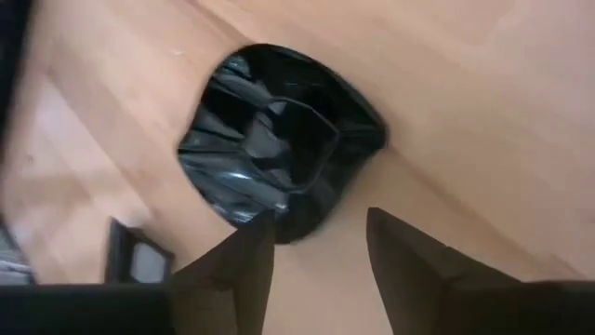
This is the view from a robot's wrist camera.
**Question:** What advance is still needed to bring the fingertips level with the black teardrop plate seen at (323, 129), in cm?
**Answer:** Around 2 centimeters.

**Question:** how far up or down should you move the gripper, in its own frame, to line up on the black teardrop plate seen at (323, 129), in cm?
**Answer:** Up by 3 centimeters.

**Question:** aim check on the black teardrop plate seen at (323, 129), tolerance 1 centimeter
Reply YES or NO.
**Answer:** NO.

